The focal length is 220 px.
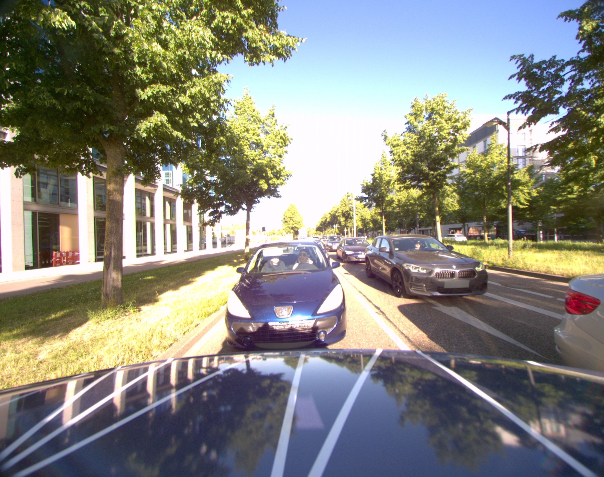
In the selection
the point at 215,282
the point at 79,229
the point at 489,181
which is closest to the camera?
the point at 215,282

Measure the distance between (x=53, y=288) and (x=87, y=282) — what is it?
3.65 feet

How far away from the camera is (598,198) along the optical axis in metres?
21.0

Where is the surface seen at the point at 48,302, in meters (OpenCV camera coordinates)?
(-7.13, 1.79, 6.36)

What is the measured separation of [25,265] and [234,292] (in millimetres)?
15794

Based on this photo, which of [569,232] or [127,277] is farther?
[569,232]

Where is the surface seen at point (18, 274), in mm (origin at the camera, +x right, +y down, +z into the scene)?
(-14042, 1778, 11191)

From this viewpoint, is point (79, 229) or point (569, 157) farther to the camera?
point (79, 229)

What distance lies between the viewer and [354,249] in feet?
39.2

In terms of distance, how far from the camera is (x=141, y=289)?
24.6ft

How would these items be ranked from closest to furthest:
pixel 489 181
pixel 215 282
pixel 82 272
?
pixel 215 282 → pixel 82 272 → pixel 489 181

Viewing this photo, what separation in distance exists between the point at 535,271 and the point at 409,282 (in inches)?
242

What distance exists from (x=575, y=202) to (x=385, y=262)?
31147 millimetres

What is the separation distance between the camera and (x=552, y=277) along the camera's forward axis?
6715 mm

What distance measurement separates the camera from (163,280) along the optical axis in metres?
8.96

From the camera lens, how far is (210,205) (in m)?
13.3

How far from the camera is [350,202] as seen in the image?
4231cm

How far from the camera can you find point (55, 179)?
525 centimetres

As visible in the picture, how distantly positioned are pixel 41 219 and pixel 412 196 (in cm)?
3980

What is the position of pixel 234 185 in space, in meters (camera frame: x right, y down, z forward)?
(-3.46, -2.72, 11.47)

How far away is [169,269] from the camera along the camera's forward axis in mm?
13585

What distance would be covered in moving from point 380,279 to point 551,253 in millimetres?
13597
